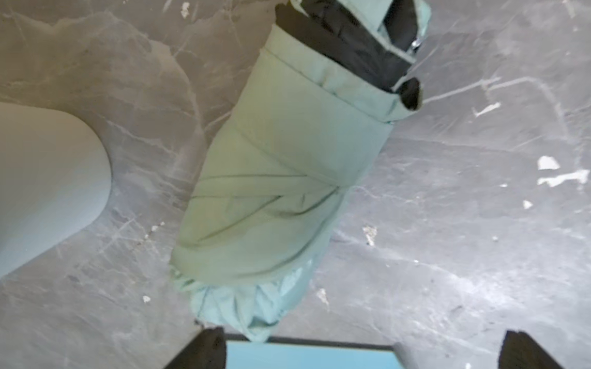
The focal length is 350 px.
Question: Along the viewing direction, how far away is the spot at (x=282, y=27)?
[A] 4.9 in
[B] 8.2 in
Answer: A

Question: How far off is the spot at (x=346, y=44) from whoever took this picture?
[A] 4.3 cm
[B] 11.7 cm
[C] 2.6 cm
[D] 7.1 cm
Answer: B

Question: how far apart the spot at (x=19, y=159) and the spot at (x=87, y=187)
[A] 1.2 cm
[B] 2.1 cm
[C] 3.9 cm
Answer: C

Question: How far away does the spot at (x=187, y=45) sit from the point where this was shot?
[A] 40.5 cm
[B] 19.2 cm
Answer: B

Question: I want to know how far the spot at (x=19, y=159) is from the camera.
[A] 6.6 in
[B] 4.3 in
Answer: A

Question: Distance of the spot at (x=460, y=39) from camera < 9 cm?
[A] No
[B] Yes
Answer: A

